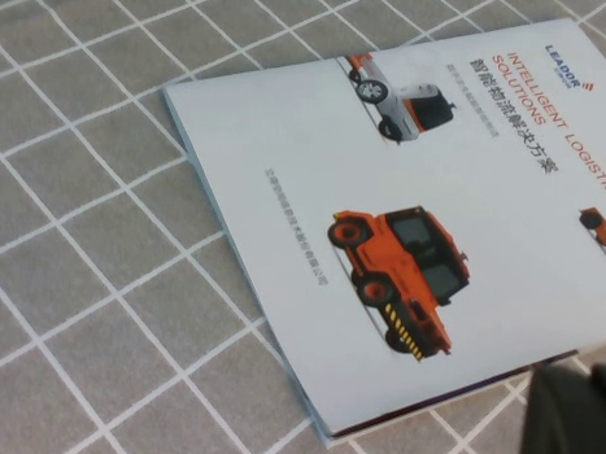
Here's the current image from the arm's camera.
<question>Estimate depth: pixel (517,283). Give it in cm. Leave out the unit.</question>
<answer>40.6</answer>
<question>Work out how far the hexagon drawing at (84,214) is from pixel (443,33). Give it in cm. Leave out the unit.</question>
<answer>not in this picture</answer>
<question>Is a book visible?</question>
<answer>yes</answer>
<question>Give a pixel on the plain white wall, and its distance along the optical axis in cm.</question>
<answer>no plain white wall in this image</answer>
